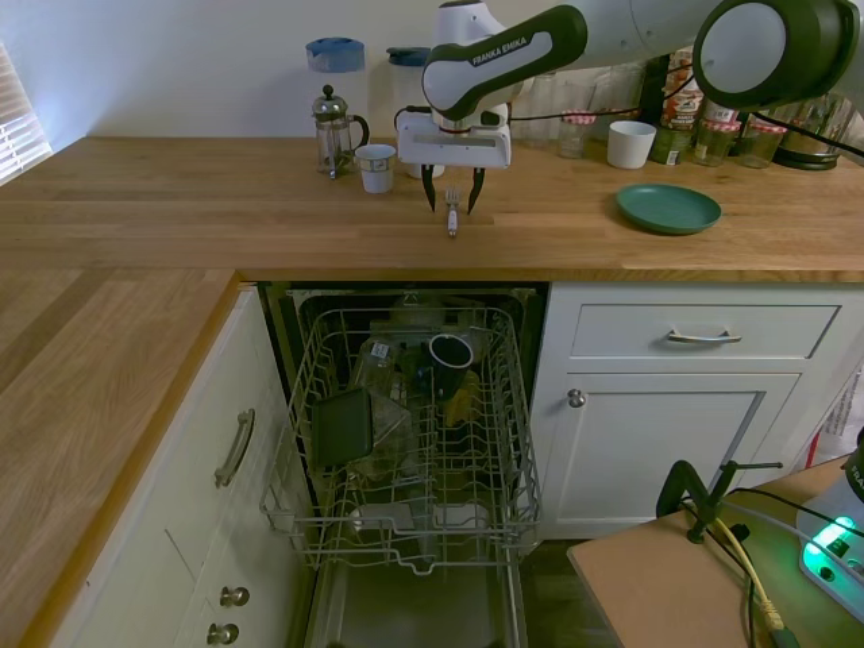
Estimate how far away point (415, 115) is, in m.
0.911
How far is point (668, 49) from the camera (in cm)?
58.4
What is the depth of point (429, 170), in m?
0.966
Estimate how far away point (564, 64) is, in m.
0.622
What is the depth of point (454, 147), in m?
0.924
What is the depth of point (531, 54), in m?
0.629
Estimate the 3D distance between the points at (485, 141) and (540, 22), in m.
0.308
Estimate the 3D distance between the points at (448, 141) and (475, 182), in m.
0.092
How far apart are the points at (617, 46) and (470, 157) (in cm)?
36.4
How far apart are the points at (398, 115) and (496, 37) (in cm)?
29.7
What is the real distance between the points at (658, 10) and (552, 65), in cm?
12.1
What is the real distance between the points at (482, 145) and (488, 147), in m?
0.010
